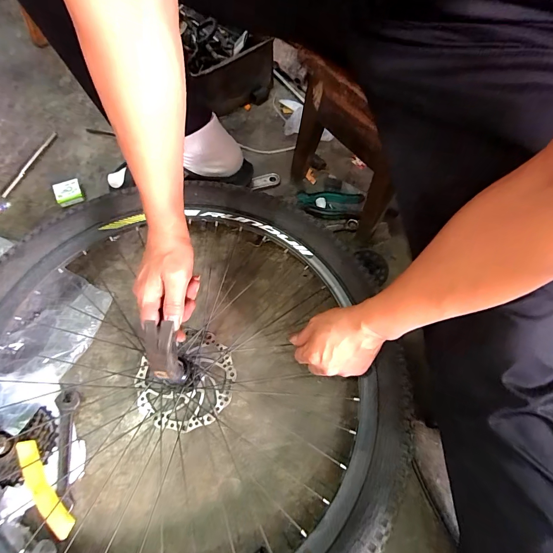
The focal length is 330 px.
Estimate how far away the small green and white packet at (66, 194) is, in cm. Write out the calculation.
Edges: (54, 197), (81, 188)
Real span across the line of sight ≈ 5.5 cm
Span in pixels = sqrt((81 - 54)^2 + (197 - 188)^2) = 28 px
Distance from the camera = focal length * real span / span in pixels = 330 * 5.5 / 28 = 64.8 cm
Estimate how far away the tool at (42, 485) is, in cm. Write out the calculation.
Edges: (18, 441), (67, 538)
Real span across the line of sight ≈ 13.4 cm
Span in pixels = sqrt((67 - 18)^2 + (538 - 441)^2) = 109 px
Distance from the camera = focal length * real span / span in pixels = 330 * 13.4 / 109 = 40.6 cm
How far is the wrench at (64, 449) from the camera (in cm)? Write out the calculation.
Edges: (69, 388), (62, 501)
Real span across the line of sight ≈ 16.4 cm
Span in pixels = sqrt((69 - 62)^2 + (501 - 388)^2) = 113 px
Distance from the camera = focal length * real span / span in pixels = 330 * 16.4 / 113 = 47.9 cm
